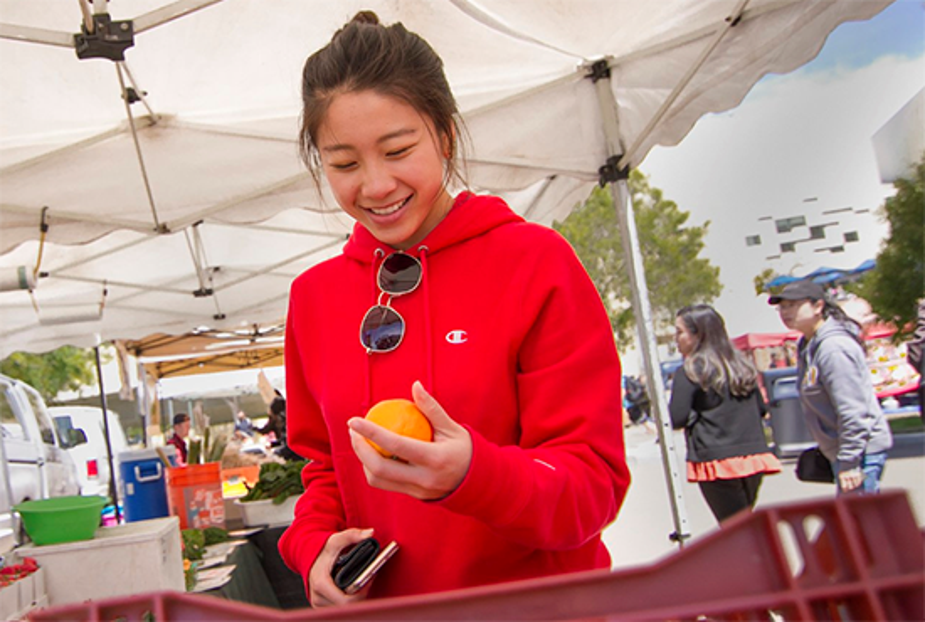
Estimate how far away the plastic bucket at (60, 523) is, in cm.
338.5
